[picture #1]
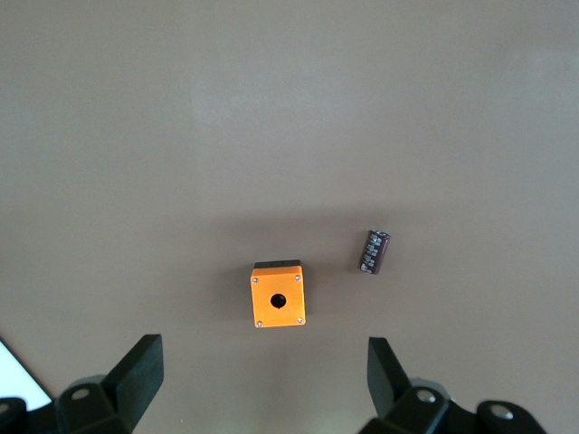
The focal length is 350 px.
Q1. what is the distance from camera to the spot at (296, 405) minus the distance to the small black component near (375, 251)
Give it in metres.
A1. 0.079 m more distance.

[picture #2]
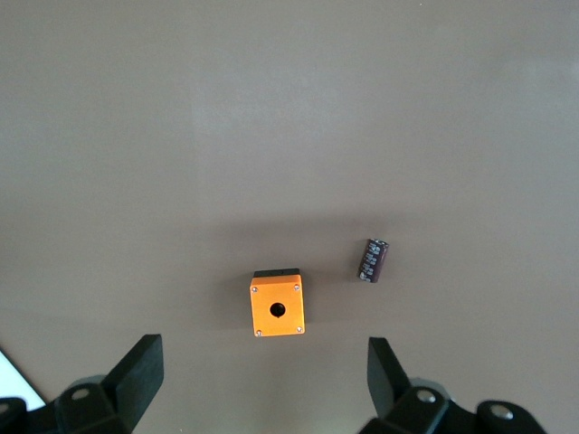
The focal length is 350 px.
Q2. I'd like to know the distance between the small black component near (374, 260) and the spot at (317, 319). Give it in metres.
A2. Around 0.135 m.

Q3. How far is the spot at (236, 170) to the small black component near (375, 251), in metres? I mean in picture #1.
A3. The distance is about 0.237 m.

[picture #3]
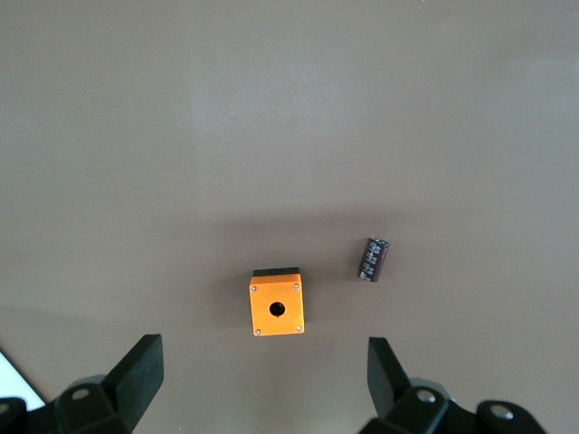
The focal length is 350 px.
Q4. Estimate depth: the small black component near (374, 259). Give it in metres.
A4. It's 0.514 m away.

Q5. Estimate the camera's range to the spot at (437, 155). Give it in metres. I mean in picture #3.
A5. 0.510 m from the camera.

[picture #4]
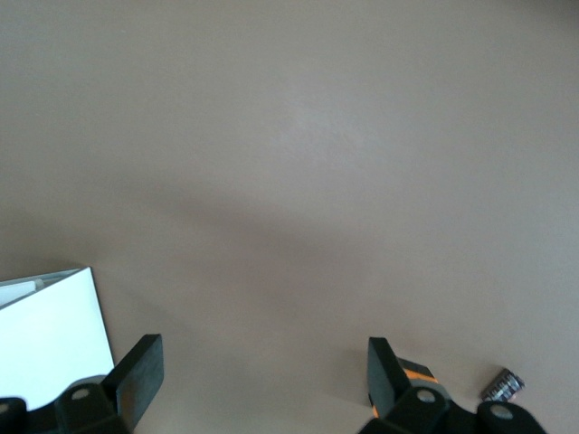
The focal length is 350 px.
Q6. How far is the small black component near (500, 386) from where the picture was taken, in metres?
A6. Its depth is about 0.520 m.

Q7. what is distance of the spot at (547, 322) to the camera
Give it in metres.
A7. Roughly 0.518 m.

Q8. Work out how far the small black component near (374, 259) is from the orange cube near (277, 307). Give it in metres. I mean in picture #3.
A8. I get 0.157 m.

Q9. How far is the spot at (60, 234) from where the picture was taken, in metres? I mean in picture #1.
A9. Its depth is about 0.529 m.

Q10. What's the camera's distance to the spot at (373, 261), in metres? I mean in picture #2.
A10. Maybe 0.520 m.

